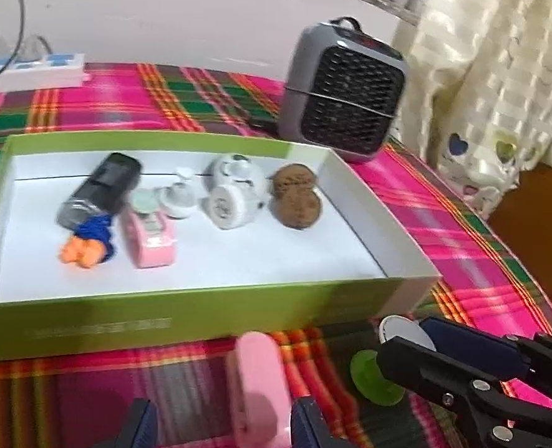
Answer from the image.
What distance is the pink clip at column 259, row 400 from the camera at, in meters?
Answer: 0.129 meters
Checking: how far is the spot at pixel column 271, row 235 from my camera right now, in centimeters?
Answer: 24.6 centimeters
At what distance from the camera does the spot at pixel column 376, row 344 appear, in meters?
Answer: 0.201 meters
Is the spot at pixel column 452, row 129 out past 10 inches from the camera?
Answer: yes
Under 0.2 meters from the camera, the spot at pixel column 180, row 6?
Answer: no
